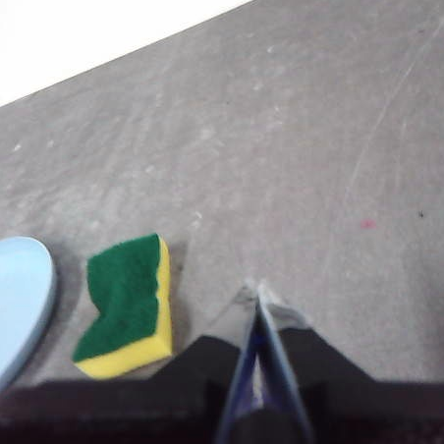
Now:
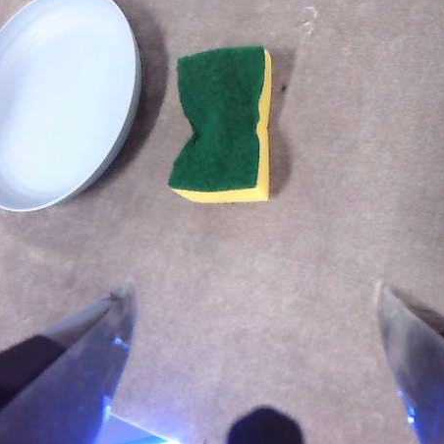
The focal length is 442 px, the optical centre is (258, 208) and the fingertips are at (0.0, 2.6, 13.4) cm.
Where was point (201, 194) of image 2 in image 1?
[105, 361]
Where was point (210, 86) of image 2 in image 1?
[114, 270]
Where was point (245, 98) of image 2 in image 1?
[144, 272]
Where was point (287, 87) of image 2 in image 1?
[183, 266]
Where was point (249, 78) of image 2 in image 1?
[148, 256]
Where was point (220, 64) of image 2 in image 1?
[123, 252]
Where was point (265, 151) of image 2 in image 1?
[165, 311]
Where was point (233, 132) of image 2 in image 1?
[134, 298]
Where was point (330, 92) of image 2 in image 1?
[217, 260]
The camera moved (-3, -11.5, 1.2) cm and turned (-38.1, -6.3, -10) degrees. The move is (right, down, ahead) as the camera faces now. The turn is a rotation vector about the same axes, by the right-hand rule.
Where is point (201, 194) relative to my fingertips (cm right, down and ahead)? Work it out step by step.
In image 1: (105, 361)
Lens distortion: small
Without the rotation = (105, 361) rotated by (38.1, 6.3, 10) degrees = (160, 32)
Disparity in y = 32 - 194 = -162 px
Pixels from centre = 32 - 208 = -176 px
Depth = (focal length * move down - pixels from centre * move ahead) / disparity = (442 * (-11.5) - (-176) * 1.2) / (-162) = (-5083 - (-211.2)) / (-162) = -4871.8 / (-162) = 30.1 cm
Right of the camera = (x - centre x) * depth / focal length = (201 - 258) * 30.1 / 442 = -3.9 cm
Down from the camera = (y - centre y) * depth / focal length = (194 - 208) * 30.1 / 442 = -1.0 cm
From the fingertips = (right, down, depth) - fingertips = (-3.9, -1.0, 30.1) - (0.0, 2.6, 13.4) = (-3.9, -3.6, 16.7) cm
Between the fingers? no
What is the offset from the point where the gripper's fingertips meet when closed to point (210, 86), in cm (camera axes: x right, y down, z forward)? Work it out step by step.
In image 1: (114, 270)
Lens distortion: small
Without the rotation = (114, 270) rotated by (38.1, 6.3, 10) degrees = (168, -71)
Disparity in y = -71 - 86 = -157 px
Pixels from centre = -71 - 208 = -279 px
Depth = (focal length * move down - pixels from centre * move ahead) / disparity = (442 * (-11.5) - (-279) * 1.2) / (-157) = (-5083 - (-334.8)) / (-157) = -4748.2 / (-157) = 30.2 cm
Right of the camera = (x - centre x) * depth / focal length = (210 - 258) * 30.2 / 442 = -3.3 cm
Down from the camera = (y - centre y) * depth / focal length = (86 - 208) * 30.2 / 442 = -8.3 cm
From the fingertips = (right, down, depth) - fingertips = (-3.3, -8.3, 30.2) - (0.0, 2.6, 13.4) = (-3.3, -10.9, 16.8) cm
Between the fingers? no
